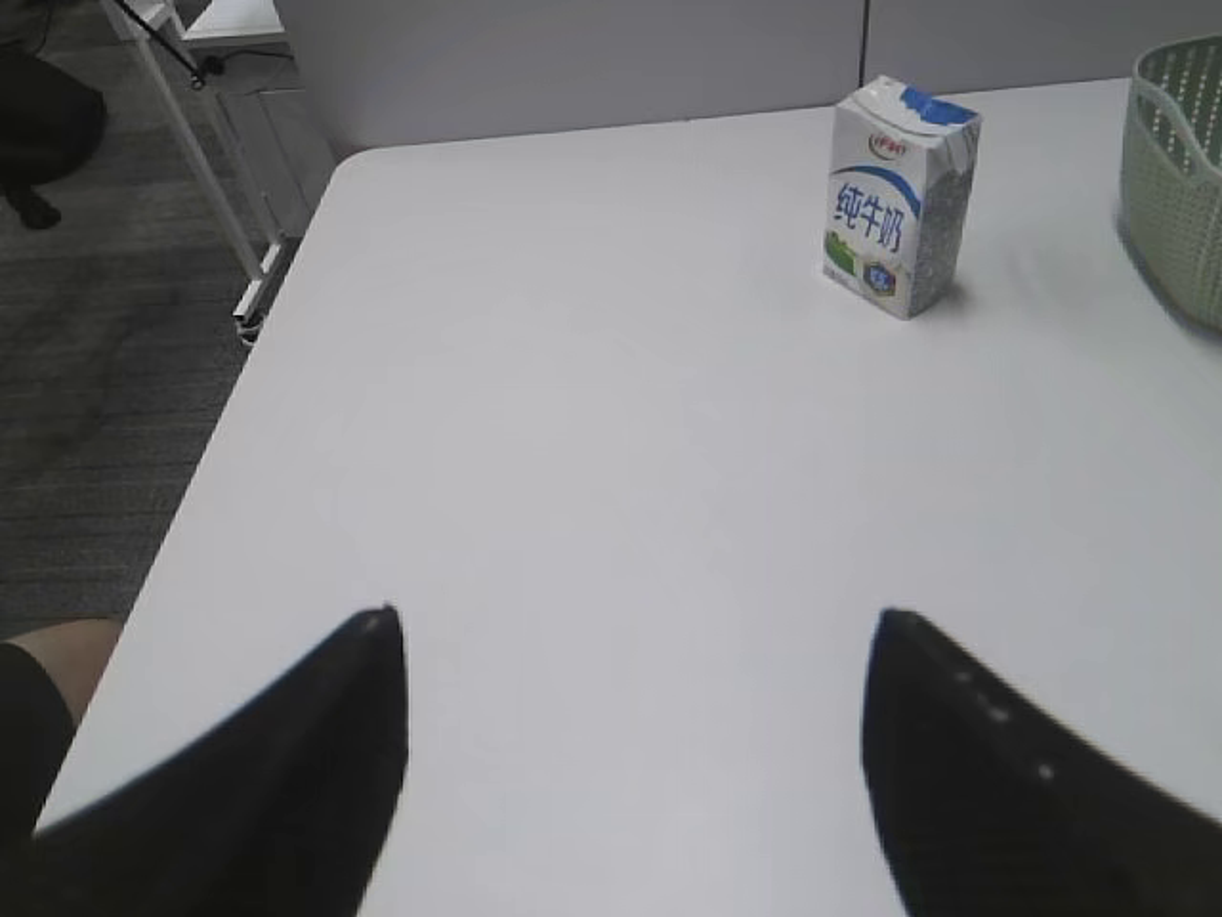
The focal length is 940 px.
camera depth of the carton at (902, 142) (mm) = 424
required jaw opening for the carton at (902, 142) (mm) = 65
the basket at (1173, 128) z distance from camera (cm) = 44.3
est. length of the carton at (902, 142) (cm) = 11.0
